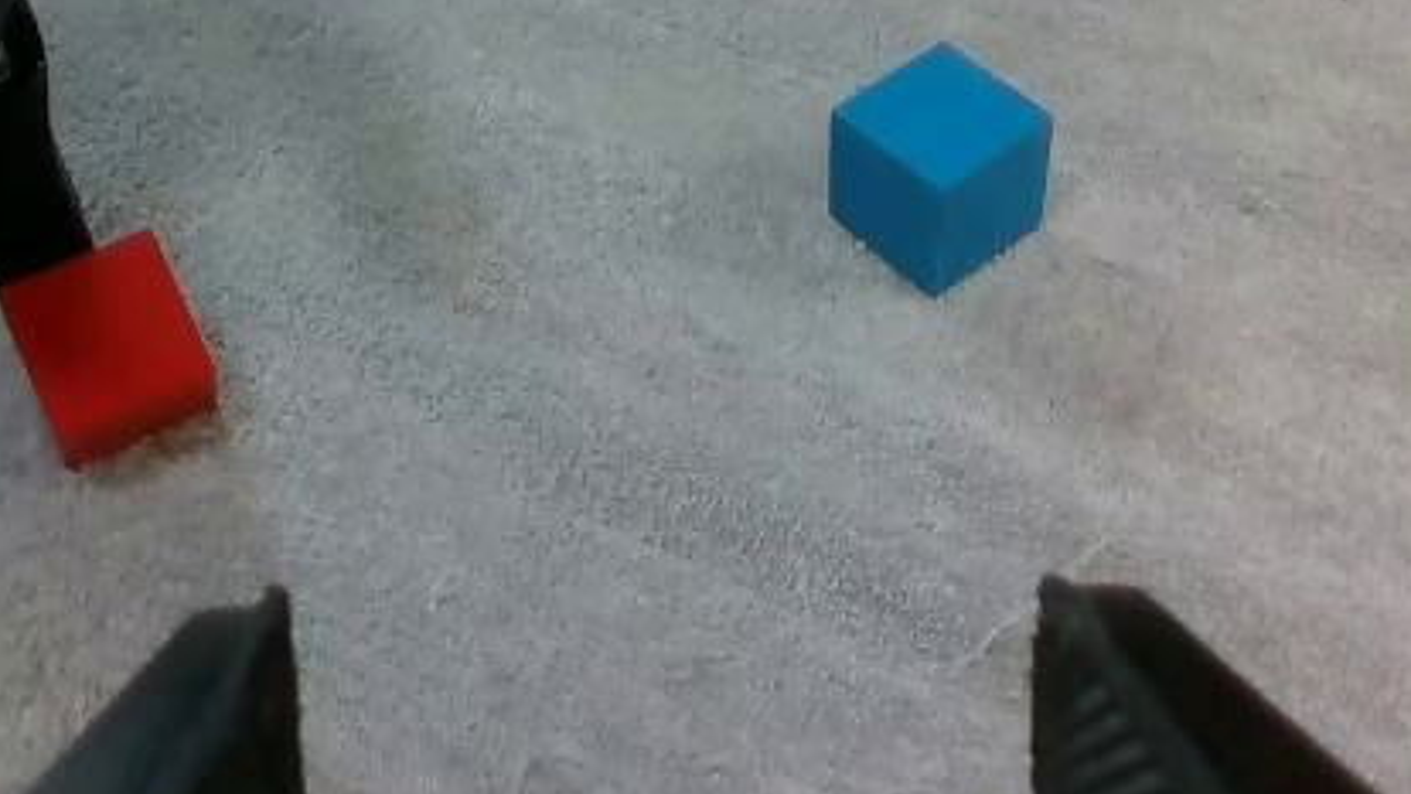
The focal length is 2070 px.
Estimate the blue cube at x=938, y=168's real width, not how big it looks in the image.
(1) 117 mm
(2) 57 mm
2
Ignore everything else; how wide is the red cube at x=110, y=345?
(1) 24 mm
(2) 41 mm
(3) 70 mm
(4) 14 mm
2
